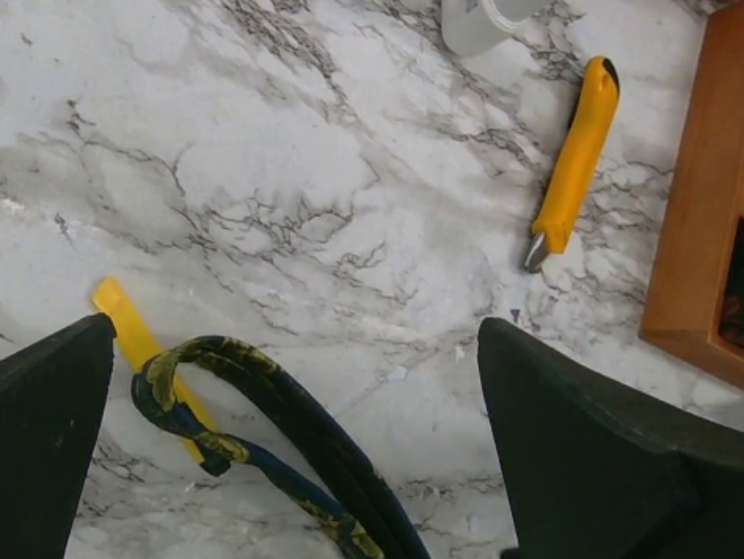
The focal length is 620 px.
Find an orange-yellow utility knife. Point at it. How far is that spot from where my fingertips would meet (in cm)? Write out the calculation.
Where the fingertips would meet: at (294, 332), depth ≈ 14.9 cm
Orange-yellow utility knife: at (579, 153), depth ≈ 37.1 cm
Ahead = object depth - fingertip depth = 37.1 - 14.9 = 22.2 cm
Right of the fingertips ≈ 16.3 cm
Down from the fingertips ≈ -8.0 cm
Distance = √(ahead² + right² + down²) = √(22.2² + 16.3² + (-8.0)²) = 28.7 cm
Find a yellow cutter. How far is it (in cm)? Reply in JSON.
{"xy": [137, 341], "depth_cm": 27.8}
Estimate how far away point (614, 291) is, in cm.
40.1
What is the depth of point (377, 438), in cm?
32.4
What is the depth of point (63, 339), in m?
0.13
